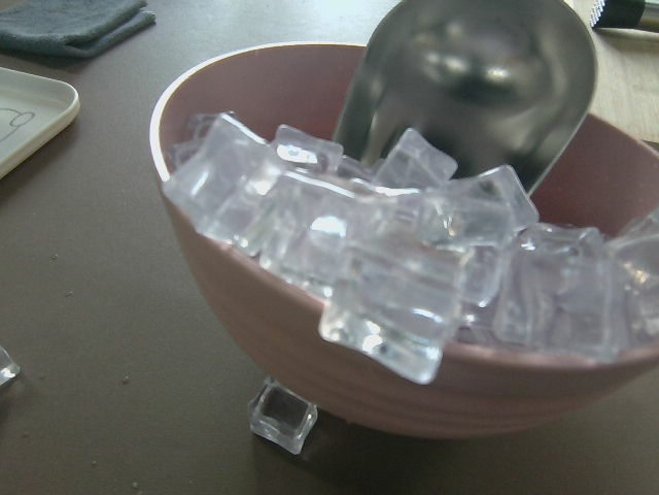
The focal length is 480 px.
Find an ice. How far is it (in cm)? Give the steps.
Pixel: (282, 418)
Edge pixels: (252, 400), (310, 430)
Span in pixels = √((310 - 252)² + (430 - 400)²) = 65 px
Physical span ≈ 2.9 cm
Distance = focal length · physical span / span in pixels = 480 · 2.9 / 65 = 21.4 cm
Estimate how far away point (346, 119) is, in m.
0.22
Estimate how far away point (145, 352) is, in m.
0.23
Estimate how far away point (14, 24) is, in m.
0.42
